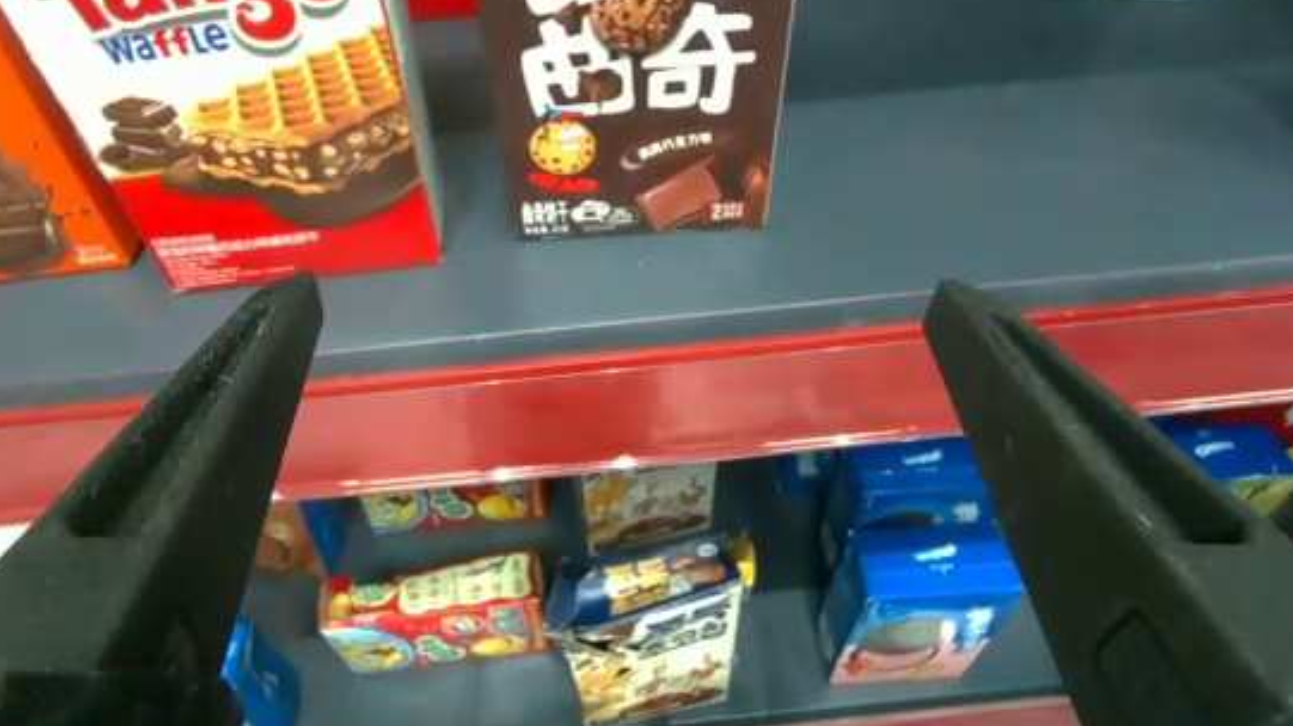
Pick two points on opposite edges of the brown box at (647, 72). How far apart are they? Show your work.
Real span: about 9.0 cm
Edge pixels: (491, 72), (787, 72)
Apparent span = 787 - 491 = 296 px
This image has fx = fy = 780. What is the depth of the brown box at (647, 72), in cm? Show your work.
Depth = focal length * real span / apparent span = 780 * 9.0 / 296 = 23.7 cm
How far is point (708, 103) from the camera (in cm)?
24.3
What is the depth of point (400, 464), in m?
0.252
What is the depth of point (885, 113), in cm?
32.4
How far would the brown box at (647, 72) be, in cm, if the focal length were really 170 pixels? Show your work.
Depth = focal length * real span / apparent span = 170 * 9.0 / 296 = 5.2 cm
